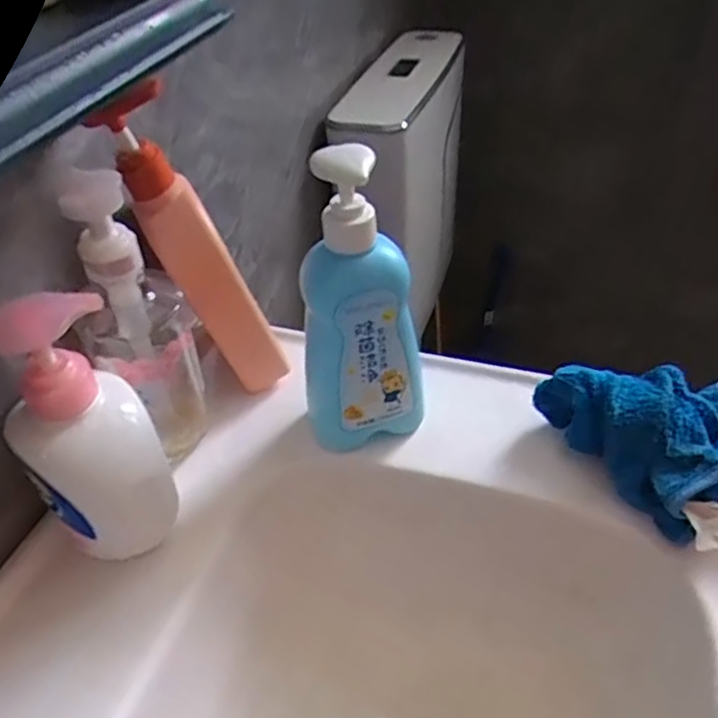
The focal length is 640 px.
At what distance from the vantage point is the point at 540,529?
0.427 metres

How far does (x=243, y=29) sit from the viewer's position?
585 mm

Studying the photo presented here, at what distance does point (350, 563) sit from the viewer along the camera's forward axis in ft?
1.507

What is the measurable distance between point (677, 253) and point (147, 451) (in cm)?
118.3

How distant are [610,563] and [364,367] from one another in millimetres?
199

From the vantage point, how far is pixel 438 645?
448 mm

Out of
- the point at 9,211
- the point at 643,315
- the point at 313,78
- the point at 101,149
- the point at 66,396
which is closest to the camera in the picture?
the point at 66,396

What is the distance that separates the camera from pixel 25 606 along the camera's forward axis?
1.324ft

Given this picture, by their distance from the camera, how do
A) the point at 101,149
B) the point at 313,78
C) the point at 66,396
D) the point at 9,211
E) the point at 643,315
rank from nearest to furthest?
1. the point at 66,396
2. the point at 9,211
3. the point at 101,149
4. the point at 313,78
5. the point at 643,315

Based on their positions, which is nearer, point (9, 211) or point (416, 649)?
point (9, 211)

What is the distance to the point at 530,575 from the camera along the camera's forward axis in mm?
433

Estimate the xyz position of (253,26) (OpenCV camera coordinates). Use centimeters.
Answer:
(-9.8, -31.0, 60.1)

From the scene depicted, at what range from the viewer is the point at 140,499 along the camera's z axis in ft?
1.184

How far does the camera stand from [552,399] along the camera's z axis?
0.446 metres

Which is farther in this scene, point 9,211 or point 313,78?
point 313,78

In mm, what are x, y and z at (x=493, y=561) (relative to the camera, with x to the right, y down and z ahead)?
(92, 139, 441)

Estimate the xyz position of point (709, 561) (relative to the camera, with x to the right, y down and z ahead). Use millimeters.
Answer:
(207, 120, 380)

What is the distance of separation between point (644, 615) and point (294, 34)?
0.614 metres

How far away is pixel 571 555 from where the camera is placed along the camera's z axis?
0.420 meters

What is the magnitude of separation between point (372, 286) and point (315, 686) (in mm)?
281

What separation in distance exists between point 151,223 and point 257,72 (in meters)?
0.283

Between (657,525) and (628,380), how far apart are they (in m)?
0.091

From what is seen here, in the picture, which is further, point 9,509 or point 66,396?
point 9,509
